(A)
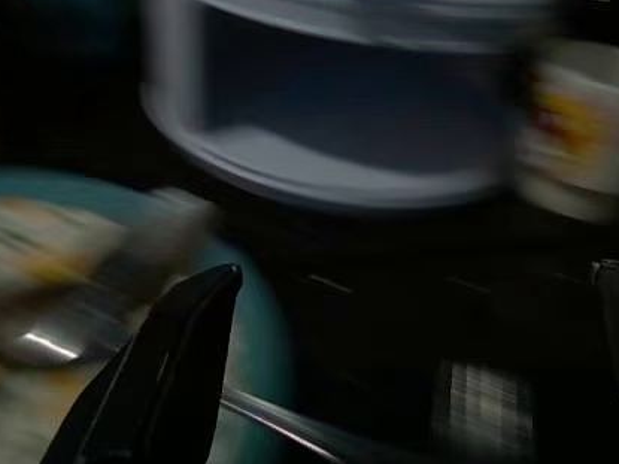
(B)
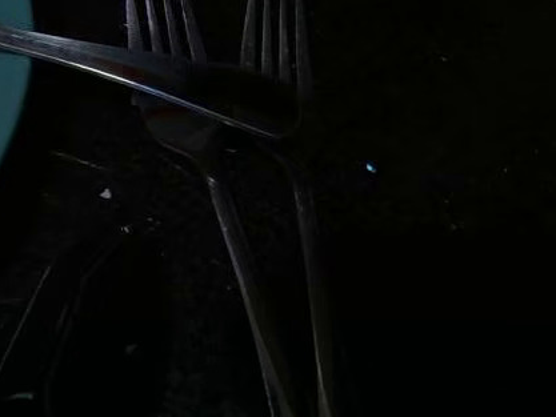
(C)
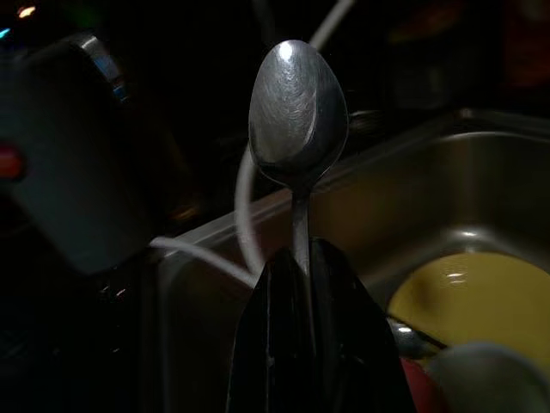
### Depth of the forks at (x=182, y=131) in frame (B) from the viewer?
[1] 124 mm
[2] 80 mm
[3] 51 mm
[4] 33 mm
[1]

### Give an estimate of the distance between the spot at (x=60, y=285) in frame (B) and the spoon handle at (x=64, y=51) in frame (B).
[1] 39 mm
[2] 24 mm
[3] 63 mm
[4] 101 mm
[3]

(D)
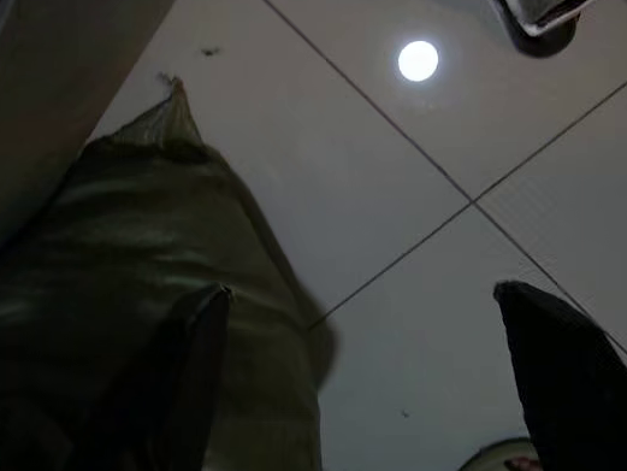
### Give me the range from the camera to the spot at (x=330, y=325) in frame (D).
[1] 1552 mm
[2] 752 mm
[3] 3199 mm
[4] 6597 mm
[2]

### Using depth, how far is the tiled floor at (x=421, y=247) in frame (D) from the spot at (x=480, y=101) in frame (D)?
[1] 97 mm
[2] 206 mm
[2]

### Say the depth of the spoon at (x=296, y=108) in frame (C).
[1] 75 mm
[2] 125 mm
[2]

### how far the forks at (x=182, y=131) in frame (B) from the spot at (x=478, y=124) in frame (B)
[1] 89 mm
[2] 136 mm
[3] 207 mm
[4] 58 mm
[1]

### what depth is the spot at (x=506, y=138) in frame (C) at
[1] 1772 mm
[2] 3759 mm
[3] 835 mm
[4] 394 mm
[4]

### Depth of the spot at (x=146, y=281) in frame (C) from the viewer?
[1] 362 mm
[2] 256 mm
[1]

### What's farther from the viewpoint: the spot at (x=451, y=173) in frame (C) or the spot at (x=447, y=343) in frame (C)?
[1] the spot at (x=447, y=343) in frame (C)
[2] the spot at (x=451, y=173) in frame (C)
[2]

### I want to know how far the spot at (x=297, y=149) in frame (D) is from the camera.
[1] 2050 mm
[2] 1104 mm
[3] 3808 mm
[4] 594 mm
[4]

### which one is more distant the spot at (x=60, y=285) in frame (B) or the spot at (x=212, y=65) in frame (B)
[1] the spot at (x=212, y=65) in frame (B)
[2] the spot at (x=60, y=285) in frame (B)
[1]

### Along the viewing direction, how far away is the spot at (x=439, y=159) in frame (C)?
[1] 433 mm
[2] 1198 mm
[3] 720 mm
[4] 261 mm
[1]

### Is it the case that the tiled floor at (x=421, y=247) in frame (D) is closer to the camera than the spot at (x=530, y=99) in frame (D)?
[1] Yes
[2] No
[2]

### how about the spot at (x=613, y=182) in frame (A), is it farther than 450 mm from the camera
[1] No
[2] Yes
[1]

